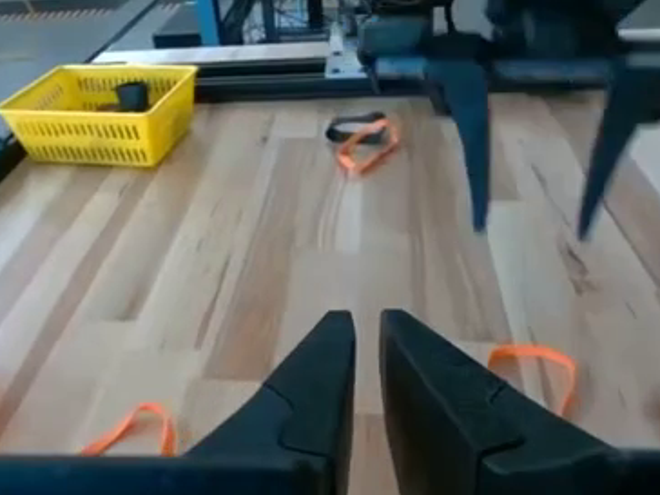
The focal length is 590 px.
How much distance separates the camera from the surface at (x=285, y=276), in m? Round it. Roughly 0.38 m.
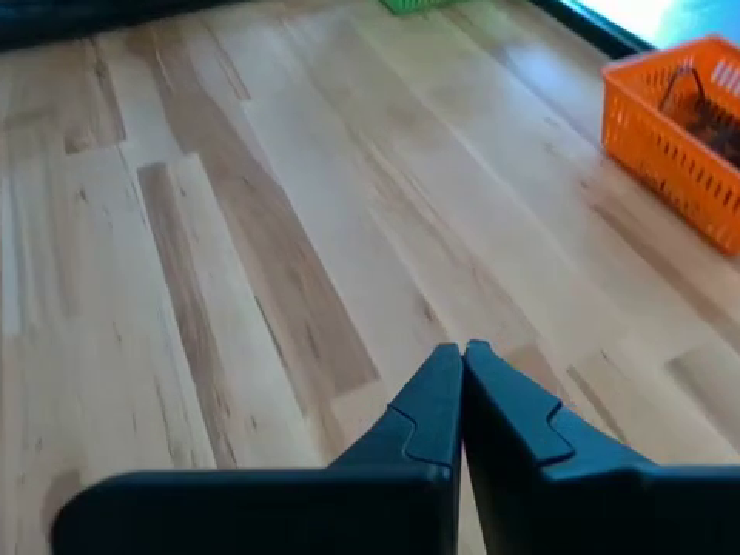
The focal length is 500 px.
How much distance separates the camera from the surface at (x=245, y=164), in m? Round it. Roughly 0.37 m.
